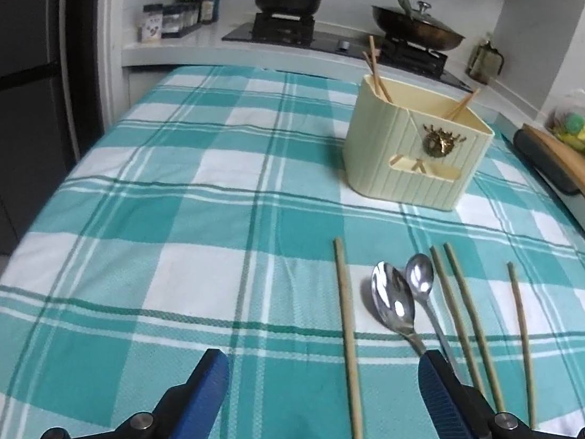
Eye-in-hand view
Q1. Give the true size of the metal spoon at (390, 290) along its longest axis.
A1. 7.3 cm.

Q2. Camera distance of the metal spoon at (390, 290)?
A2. 27.6 cm.

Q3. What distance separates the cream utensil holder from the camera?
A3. 35.4 cm.

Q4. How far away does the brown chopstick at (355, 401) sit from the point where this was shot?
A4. 22.2 cm.

